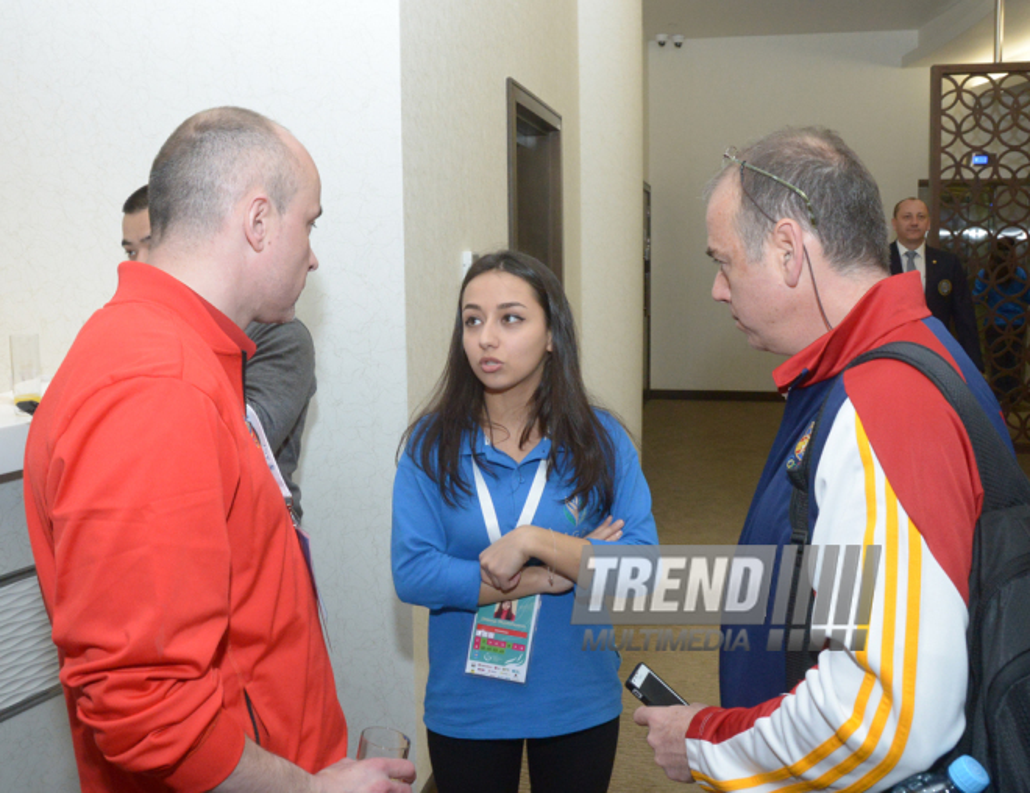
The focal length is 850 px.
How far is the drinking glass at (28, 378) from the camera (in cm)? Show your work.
Endpoints: (24, 333), (29, 414)
Actual size ~ 23.2 cm
Apparent size = sqrt((29 - 24)**2 + (414 - 333)**2) = 81 px
Distance = focal length * actual size / apparent size = 850 * 23.2 / 81 = 243.5 cm
